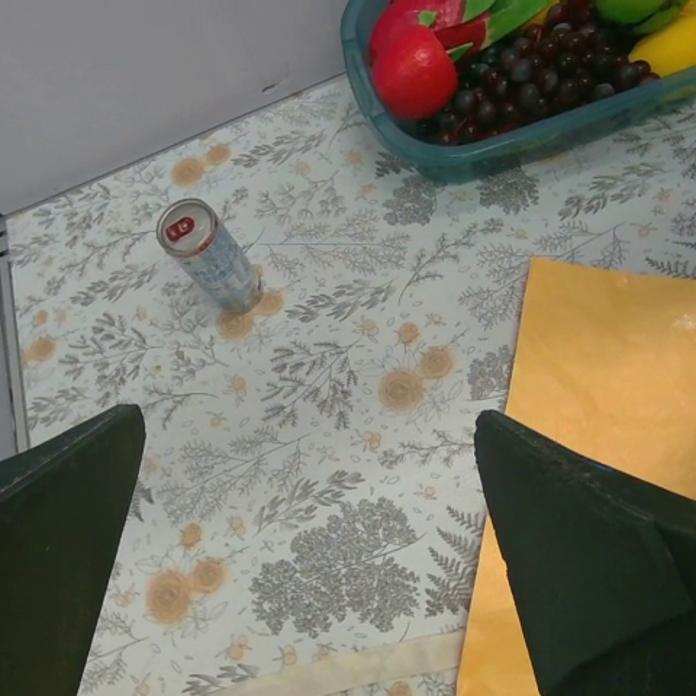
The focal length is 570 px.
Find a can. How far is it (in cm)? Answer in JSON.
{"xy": [193, 235], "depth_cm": 46.2}
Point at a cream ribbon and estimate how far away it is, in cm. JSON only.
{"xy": [434, 653], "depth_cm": 44.9}
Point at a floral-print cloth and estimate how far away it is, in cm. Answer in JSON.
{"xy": [305, 522], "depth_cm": 50.3}
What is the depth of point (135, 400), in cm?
57.7
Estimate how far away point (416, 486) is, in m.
0.492
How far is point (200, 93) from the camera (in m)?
0.639
